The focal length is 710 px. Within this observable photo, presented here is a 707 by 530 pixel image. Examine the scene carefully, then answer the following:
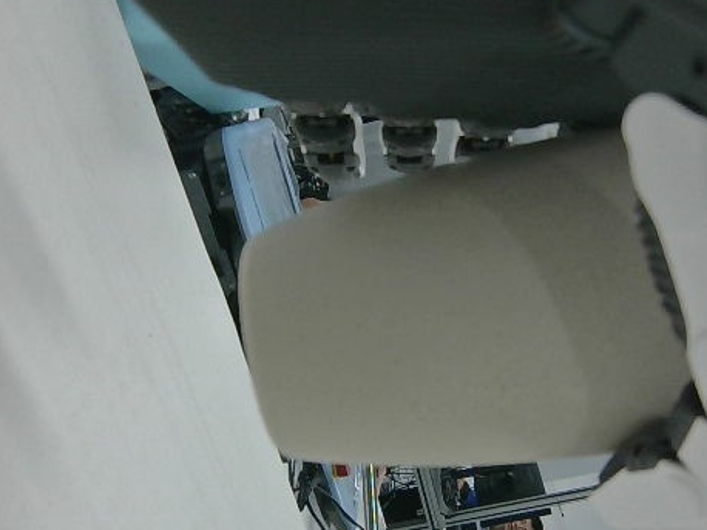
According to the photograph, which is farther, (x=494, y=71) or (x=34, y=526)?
(x=34, y=526)

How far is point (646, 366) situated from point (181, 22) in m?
0.080

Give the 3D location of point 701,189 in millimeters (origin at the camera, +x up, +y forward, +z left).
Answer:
(8, 76, -38)

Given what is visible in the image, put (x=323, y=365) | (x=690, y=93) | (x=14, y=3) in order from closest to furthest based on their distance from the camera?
(x=690, y=93)
(x=323, y=365)
(x=14, y=3)

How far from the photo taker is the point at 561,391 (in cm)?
10.9

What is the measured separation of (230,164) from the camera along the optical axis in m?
0.635

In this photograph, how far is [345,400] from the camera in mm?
124

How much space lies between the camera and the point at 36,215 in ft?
1.114

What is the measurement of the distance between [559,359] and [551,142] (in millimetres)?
39

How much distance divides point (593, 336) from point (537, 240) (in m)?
0.018

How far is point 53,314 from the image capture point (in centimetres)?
33.4

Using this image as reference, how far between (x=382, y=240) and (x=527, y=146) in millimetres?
31

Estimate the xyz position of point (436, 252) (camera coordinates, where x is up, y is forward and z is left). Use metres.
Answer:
(0.002, 0.120, -0.014)

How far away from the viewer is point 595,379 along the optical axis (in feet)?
0.351

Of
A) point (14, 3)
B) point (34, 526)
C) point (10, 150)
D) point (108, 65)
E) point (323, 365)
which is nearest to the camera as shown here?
point (323, 365)

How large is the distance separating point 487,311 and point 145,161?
15.77 inches

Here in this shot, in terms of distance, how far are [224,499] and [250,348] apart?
1.237 feet

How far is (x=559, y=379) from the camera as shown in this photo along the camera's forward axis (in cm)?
10.9

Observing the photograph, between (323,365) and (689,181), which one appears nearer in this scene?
(689,181)

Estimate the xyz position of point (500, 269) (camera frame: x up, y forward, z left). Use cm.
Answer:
(-0.1, 11.4, -2.4)

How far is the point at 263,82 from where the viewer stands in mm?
93

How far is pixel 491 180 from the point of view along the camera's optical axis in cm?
12.3

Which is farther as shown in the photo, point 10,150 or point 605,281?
point 10,150
